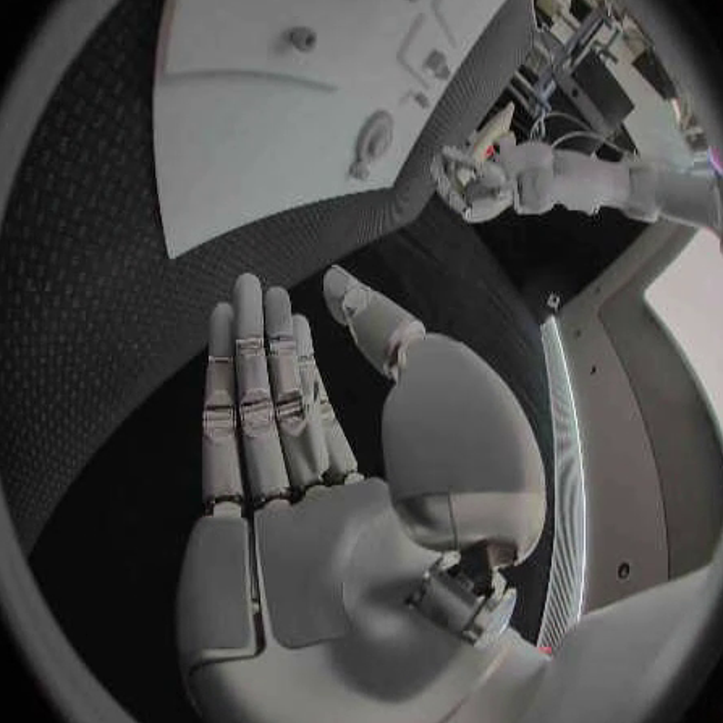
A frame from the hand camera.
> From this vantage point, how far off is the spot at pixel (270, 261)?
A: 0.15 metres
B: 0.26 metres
B
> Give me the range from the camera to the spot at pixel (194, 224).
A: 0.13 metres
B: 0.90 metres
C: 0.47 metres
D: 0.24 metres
A
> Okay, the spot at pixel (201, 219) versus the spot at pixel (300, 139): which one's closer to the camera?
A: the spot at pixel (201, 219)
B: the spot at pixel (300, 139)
A
